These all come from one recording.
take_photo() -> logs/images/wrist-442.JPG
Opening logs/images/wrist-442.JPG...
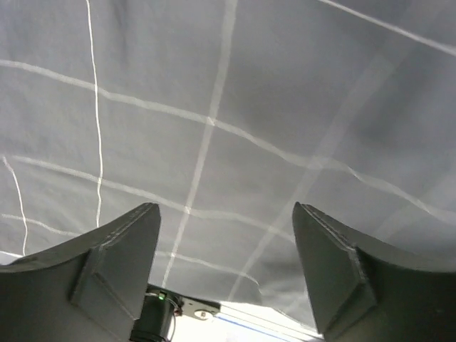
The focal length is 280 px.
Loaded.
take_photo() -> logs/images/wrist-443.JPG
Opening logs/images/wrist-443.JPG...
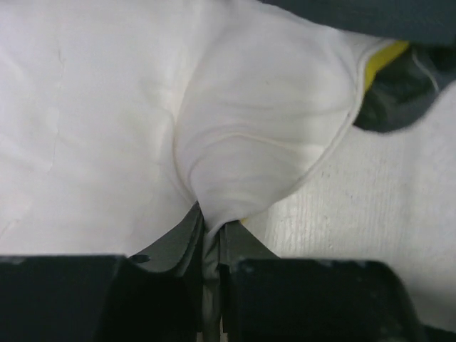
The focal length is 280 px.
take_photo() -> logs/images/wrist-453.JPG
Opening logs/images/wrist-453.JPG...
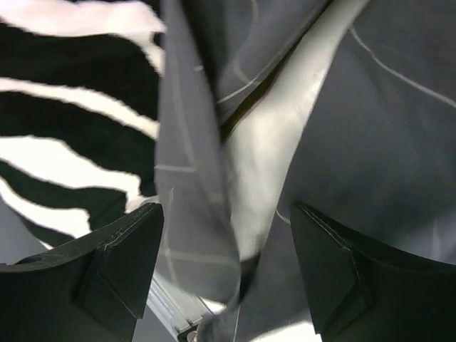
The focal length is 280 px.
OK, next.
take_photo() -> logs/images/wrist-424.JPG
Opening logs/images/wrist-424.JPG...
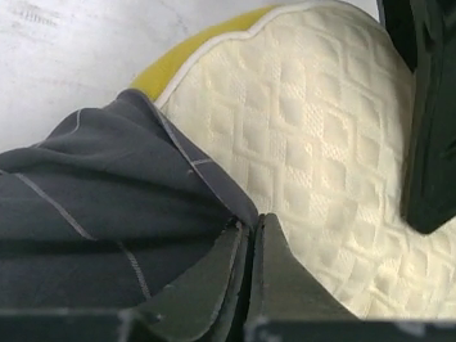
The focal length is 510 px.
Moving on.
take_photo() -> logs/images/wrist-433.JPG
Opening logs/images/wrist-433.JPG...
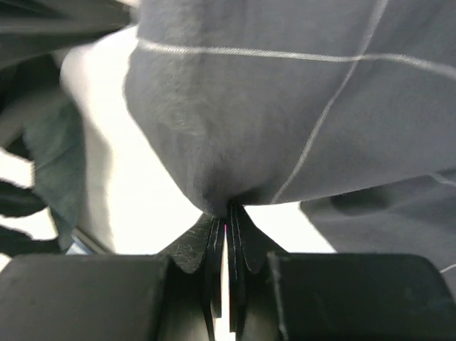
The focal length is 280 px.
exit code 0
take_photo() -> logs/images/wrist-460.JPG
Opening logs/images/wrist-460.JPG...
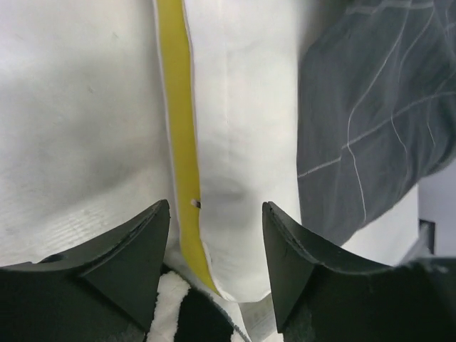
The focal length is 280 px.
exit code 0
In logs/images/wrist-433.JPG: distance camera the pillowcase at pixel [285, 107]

The pillowcase at pixel [285, 107] appears at a camera distance of 15.2 centimetres.

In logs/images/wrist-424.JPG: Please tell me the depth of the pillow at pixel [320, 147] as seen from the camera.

From the lens, the pillow at pixel [320, 147] is about 17.7 centimetres away.

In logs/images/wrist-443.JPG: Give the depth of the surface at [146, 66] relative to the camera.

From where the picture was taken, the surface at [146, 66] is about 20.0 centimetres away.

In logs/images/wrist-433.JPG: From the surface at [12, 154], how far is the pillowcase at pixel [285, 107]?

As the crow flies, the surface at [12, 154] to the pillowcase at pixel [285, 107] is 23.9 centimetres.

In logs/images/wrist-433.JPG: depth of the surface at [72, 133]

Judging by eye, the surface at [72, 133] is 31.0 centimetres from the camera.

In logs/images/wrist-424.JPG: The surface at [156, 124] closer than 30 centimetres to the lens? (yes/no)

Yes

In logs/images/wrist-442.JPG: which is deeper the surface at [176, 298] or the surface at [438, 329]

Between the surface at [176, 298] and the surface at [438, 329], the more distant from the lens is the surface at [176, 298].

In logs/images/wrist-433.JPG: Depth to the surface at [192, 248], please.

The depth of the surface at [192, 248] is 8.3 centimetres.

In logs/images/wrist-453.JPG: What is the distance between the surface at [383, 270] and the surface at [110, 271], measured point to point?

The straight-line distance between the surface at [383, 270] and the surface at [110, 271] is 7.6 centimetres.

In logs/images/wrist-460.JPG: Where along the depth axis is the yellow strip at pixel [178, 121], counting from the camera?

The distance between the lens and the yellow strip at pixel [178, 121] is 16.3 centimetres.

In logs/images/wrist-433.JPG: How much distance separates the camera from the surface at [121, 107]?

The camera sees the surface at [121, 107] at a depth of 26.5 centimetres.

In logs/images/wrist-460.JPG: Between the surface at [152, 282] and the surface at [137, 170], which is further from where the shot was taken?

Depth comparison of the surface at [137, 170] and the surface at [152, 282]: the farther is the surface at [137, 170].

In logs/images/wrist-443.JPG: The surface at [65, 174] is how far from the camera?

The picture puts the surface at [65, 174] at a depth of 19.9 centimetres.

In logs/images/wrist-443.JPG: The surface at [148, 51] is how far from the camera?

The distance from the camera to the surface at [148, 51] is 20.1 centimetres.

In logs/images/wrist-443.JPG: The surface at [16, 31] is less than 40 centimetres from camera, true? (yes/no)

Yes

